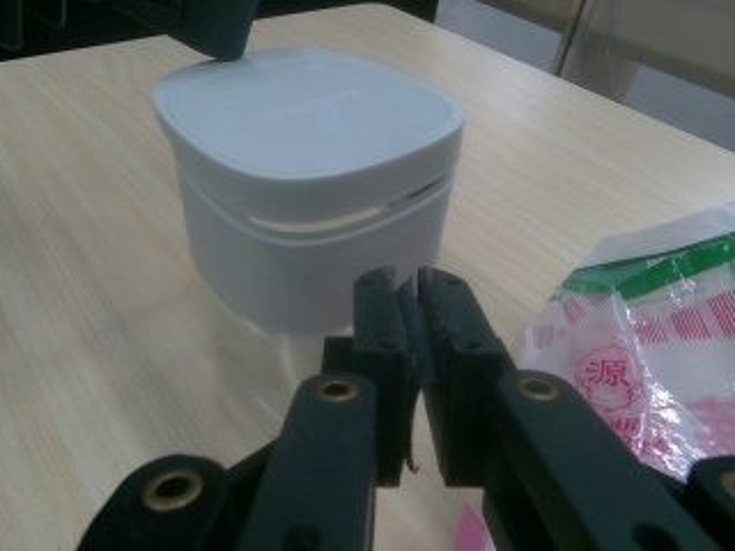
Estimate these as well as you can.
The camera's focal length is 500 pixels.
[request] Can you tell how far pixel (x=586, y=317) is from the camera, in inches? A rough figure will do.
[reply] 6 inches
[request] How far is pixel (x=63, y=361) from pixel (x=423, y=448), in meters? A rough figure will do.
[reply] 0.15 meters
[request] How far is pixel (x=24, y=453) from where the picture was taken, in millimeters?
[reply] 179 millimeters
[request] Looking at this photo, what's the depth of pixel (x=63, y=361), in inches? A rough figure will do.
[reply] 8 inches
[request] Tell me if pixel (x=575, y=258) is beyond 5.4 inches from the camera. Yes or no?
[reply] yes
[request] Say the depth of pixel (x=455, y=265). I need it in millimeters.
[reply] 275 millimeters
